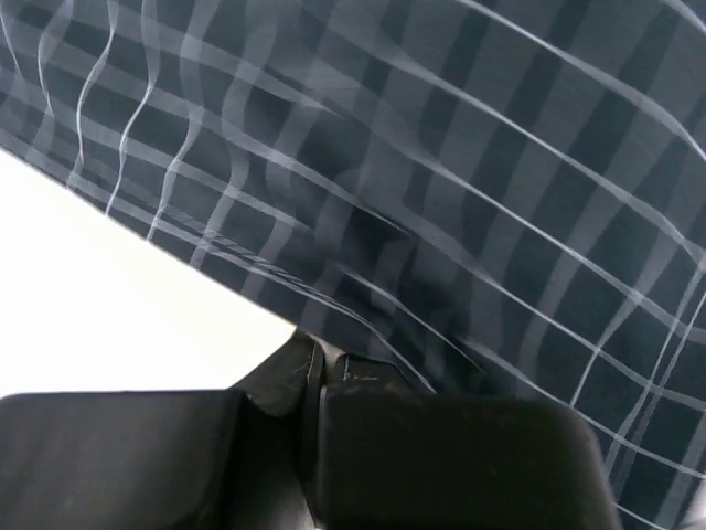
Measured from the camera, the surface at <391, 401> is 0.03 m away.
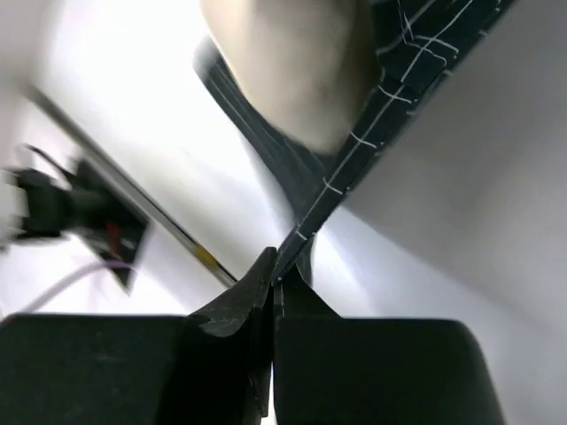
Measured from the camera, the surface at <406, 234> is 0.30 m away.
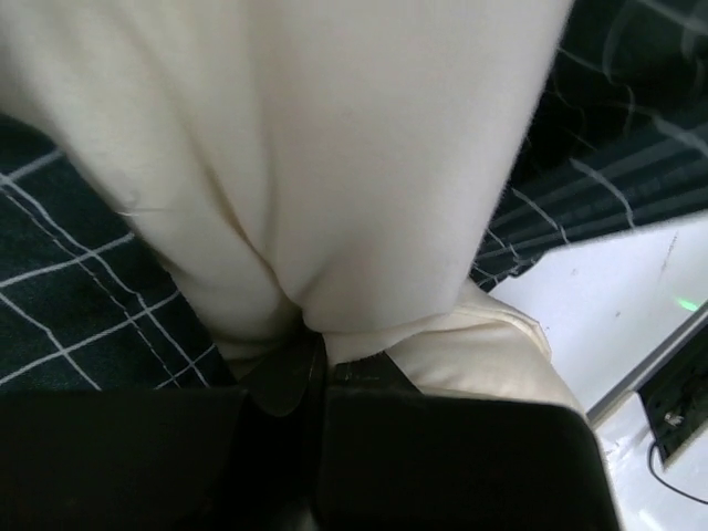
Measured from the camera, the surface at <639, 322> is 0.29 m away.
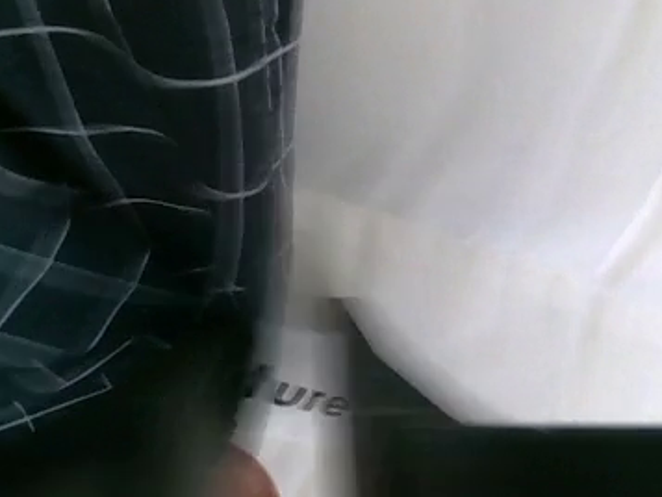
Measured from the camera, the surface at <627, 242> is 0.17 m away.
